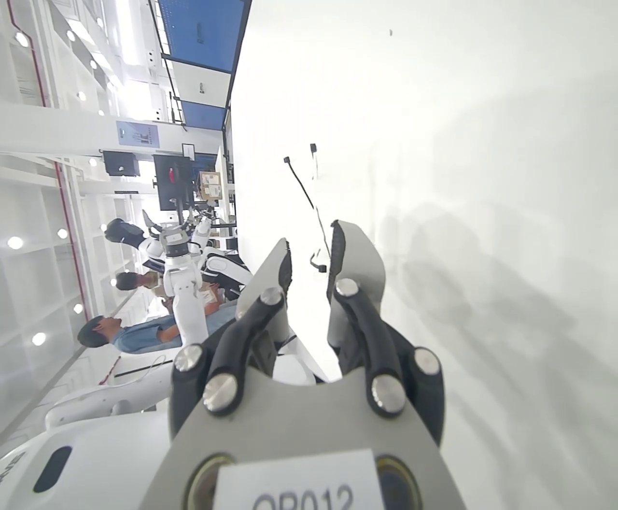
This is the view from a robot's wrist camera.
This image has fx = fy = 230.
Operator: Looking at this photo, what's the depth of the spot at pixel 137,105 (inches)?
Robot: 188.1 inches.
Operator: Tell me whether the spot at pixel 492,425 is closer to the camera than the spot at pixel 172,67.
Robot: Yes.
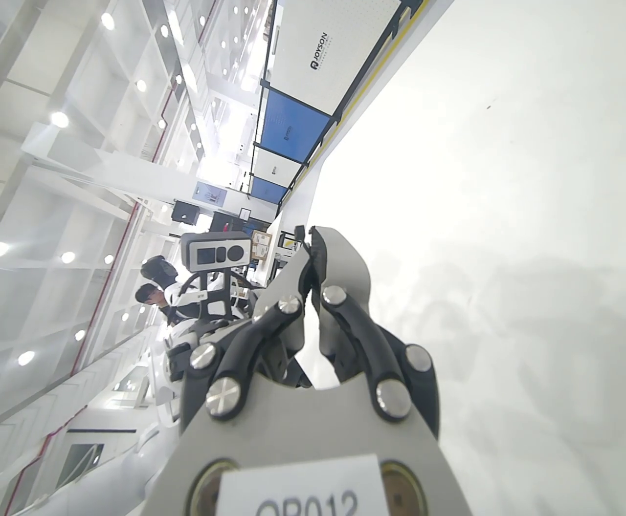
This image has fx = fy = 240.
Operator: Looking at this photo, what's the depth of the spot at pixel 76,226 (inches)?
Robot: 199.6 inches.
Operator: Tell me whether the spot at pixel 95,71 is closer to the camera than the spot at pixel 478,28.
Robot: No.
